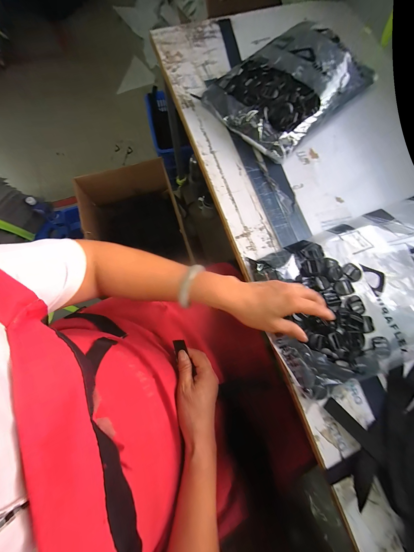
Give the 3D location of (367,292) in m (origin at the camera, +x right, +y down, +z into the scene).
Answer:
(0.324, 0.033, 0.409)

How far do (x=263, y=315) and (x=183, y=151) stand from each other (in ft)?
3.352

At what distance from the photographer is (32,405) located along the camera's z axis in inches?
6.55

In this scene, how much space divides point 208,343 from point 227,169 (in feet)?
1.334

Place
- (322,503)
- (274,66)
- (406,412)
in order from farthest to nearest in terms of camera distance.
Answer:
(322,503) → (274,66) → (406,412)

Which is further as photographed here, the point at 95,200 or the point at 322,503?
the point at 95,200

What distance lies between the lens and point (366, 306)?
0.396 m

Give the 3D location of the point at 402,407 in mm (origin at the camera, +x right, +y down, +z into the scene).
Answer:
(346, 233, 358)

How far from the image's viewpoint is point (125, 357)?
30.1 centimetres

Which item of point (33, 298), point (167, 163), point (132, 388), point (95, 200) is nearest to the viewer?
point (33, 298)

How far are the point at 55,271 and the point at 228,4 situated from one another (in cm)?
121.1

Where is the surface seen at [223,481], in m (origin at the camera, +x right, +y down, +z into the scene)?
(0.029, 0.351, 0.347)

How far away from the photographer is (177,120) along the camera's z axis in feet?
2.943

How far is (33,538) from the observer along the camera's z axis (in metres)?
0.135

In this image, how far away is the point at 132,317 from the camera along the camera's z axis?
390 millimetres

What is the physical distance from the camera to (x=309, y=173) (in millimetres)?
473

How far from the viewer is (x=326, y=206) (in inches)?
17.84

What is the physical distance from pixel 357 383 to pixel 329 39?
76.8cm

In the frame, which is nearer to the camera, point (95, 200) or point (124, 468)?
point (124, 468)

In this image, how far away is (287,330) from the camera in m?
0.292

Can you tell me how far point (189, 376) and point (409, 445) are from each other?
0.383m

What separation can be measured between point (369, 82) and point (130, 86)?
5.448 feet

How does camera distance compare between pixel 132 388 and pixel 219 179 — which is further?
pixel 219 179
